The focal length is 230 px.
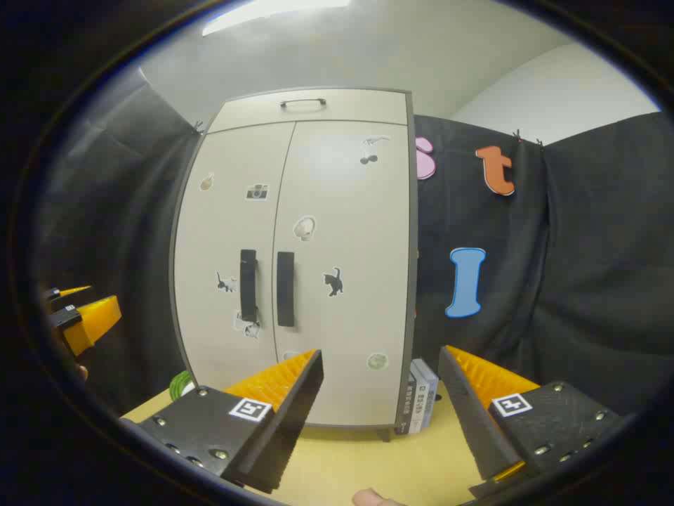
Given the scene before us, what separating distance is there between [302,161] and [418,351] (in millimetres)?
887

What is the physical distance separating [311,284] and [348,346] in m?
0.15

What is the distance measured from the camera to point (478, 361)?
0.11 meters

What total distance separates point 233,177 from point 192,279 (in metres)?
0.28

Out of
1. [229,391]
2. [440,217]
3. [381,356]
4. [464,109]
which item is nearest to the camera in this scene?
[229,391]

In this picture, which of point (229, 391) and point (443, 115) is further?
point (443, 115)

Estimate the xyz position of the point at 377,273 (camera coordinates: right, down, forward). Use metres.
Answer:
(0.072, 0.042, 0.398)

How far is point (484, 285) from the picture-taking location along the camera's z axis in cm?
76.5

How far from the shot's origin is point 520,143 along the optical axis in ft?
2.36

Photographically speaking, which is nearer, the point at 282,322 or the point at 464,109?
the point at 282,322

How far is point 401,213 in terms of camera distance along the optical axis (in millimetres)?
400

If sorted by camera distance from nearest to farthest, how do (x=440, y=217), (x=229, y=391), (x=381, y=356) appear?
(x=229, y=391) → (x=381, y=356) → (x=440, y=217)

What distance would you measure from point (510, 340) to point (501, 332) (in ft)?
0.25

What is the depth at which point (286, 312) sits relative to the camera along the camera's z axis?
0.41 m

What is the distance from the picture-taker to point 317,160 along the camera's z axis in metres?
0.43

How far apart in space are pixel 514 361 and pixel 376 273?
3.220 ft

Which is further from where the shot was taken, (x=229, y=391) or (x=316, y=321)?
(x=316, y=321)

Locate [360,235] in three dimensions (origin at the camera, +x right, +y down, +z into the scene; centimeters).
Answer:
(4.2, -3.7, 40.4)

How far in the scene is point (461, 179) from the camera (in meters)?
0.79

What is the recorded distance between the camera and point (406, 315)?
1.283ft

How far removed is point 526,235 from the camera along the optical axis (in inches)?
27.45

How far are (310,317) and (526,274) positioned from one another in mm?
888

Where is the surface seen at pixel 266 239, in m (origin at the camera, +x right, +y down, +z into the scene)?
(-0.147, -0.030, 0.449)
